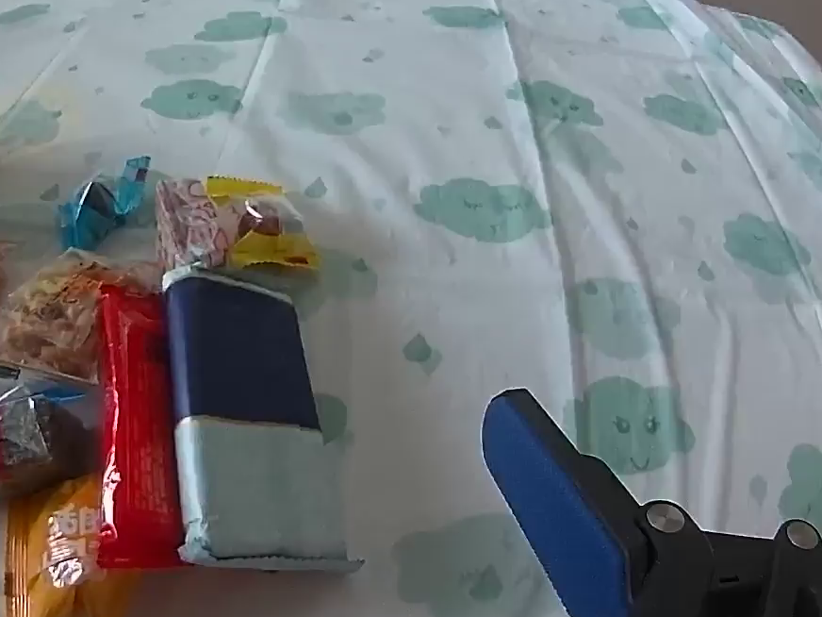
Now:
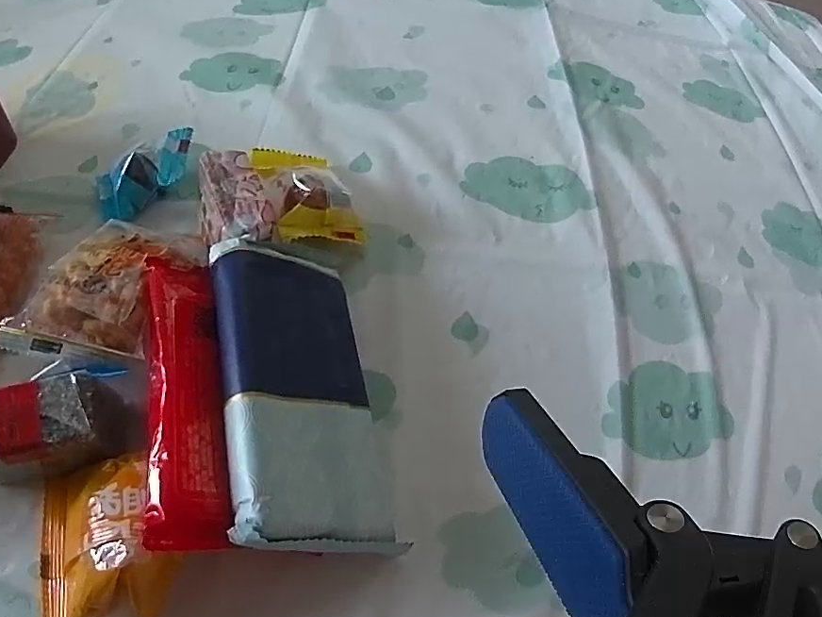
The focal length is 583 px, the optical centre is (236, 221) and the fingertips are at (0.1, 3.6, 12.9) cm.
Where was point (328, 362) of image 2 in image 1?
[279, 385]
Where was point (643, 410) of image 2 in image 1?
[598, 427]
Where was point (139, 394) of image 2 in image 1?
[96, 418]
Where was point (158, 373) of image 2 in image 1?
[111, 397]
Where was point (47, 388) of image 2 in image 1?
[7, 412]
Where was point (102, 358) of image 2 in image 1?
[59, 383]
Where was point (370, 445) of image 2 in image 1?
[321, 466]
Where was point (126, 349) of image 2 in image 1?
[82, 374]
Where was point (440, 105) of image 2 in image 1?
[398, 128]
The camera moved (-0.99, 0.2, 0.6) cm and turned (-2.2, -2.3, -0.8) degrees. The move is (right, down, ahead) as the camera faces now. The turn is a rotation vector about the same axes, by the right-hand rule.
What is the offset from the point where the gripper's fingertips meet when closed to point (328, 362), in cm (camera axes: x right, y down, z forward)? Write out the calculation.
Match in image 1: (279, 385)
Lens distortion: too large to triangulate
Depth ≈ 19.9 cm
Right of the camera ≈ 3.3 cm
Down from the camera ≈ 5.0 cm
From the fingertips = (right, down, depth) − fingertips = (3.3, 5.0, 19.9) − (0.1, 3.6, 12.9) = (3.2, 1.4, 7.0) cm
Between the fingers? no
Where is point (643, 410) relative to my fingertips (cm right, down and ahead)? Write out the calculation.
Match in image 1: (598, 427)
Lens distortion: too large to triangulate
Depth ≈ 18.0 cm
Right of the camera ≈ 16.1 cm
Down from the camera ≈ 7.5 cm
From the fingertips = (right, down, depth) − fingertips = (16.1, 7.5, 18.0) − (0.1, 3.6, 12.9) = (16.0, 3.9, 5.1) cm
Between the fingers? no
